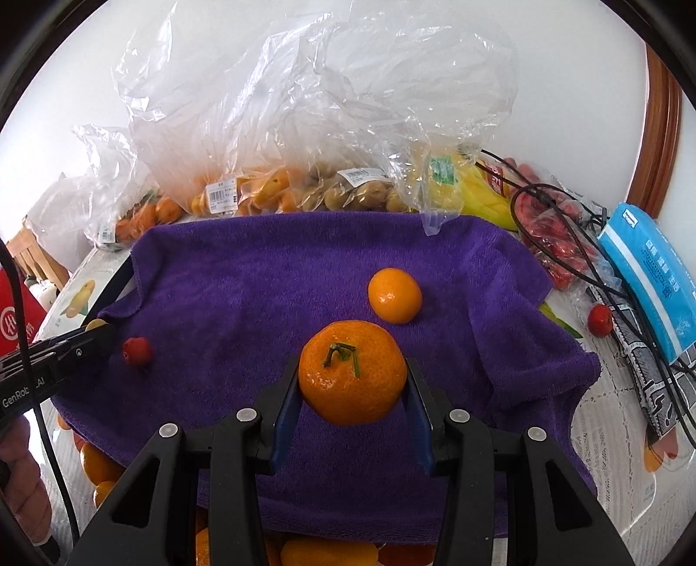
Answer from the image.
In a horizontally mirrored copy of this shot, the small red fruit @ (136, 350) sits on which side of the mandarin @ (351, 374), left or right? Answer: Right
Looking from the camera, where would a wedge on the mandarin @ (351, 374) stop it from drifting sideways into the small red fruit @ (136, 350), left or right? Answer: Left
